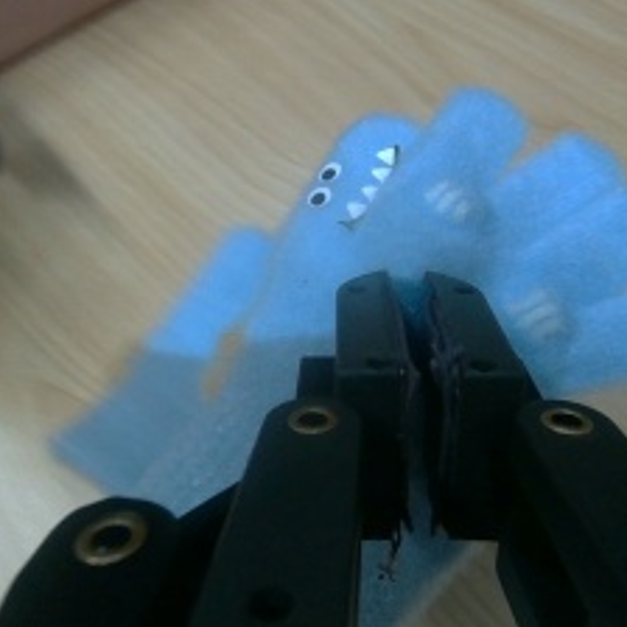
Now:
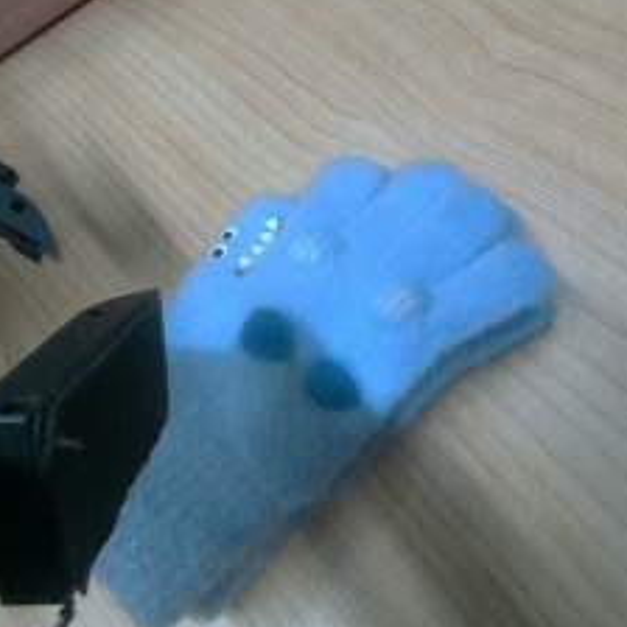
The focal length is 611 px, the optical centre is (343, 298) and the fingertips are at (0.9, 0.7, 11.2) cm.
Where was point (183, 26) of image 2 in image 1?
[147, 71]
